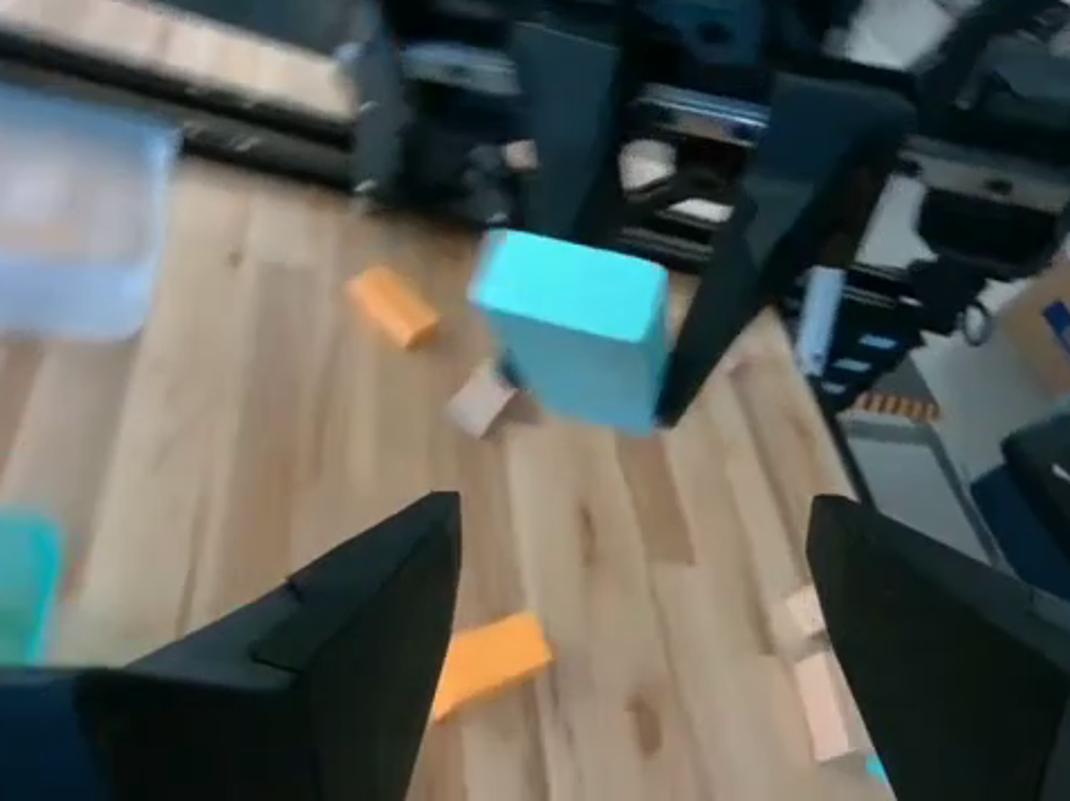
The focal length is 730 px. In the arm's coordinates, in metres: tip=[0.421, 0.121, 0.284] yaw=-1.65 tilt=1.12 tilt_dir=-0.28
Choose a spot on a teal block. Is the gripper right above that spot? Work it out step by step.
Teal block: pixel (570, 299)
Going straight down, the gripper lands: below the picture
Offset right in the picture ≈ -0.018 m
Offset up in the picture ≈ 0.035 m
Picture right, in the arm's axes = (cos(yaw), sin(yaw)) = (cos(-1.65), sin(-1.65)) = (-0.079, -0.997)
Picture up, in the arm's axes = (-sin(yaw), cos(yaw)) = (0.997, -0.079)
Move = offset right × picture right + offset up × picture up = -0.018 × (-0.079, -0.997) + 0.035 × (0.997, -0.079) = (0.036, 0.015) m
New position = tip + move = (0.421, 0.121) + (0.036, 0.015) = (0.457, 0.136) m
Distance to move = √(0.036² + 0.015²) = 0.039 m
Lined up (within 0.02 m)? 0.039 ≥ 0.02, so no
